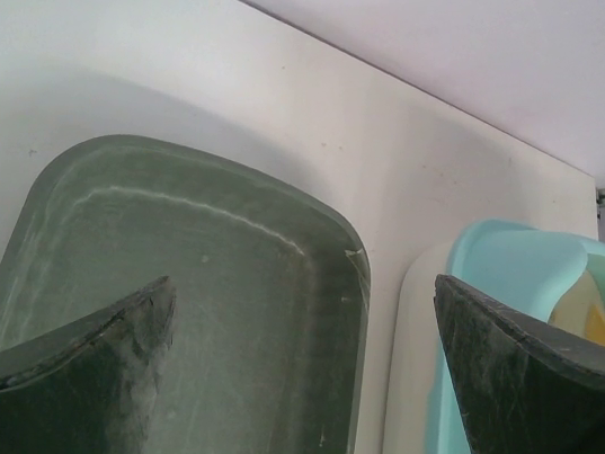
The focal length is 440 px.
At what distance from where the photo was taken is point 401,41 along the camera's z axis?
0.463m

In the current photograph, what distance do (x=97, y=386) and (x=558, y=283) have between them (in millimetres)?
348

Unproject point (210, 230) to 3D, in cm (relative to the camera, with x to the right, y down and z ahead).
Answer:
(-7.5, 0.3, 35.8)

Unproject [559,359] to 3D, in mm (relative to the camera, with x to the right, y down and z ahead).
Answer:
(46, 24, 77)

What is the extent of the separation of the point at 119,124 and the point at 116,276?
0.114 metres

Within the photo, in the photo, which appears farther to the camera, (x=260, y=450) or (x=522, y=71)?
(x=522, y=71)

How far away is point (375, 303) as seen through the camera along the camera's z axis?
0.450 metres

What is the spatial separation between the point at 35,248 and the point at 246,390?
7.45 inches

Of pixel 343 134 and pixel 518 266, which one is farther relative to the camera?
pixel 343 134

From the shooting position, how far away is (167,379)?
324mm

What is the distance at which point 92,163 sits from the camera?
271 mm

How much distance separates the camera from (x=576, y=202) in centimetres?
73.6

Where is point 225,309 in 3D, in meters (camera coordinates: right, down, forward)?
(-0.062, 0.067, 0.357)

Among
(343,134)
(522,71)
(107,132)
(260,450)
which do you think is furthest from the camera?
(522,71)

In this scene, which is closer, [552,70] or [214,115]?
[214,115]

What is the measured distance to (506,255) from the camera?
0.383m

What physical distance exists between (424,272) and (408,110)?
20.3 centimetres

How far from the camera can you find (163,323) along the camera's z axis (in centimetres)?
13.7

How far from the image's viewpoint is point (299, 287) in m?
0.399

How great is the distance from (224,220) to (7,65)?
7.17 inches

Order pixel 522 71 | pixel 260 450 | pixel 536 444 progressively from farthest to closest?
pixel 522 71 > pixel 260 450 > pixel 536 444

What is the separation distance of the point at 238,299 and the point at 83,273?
119mm

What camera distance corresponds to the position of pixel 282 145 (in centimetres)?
41.3
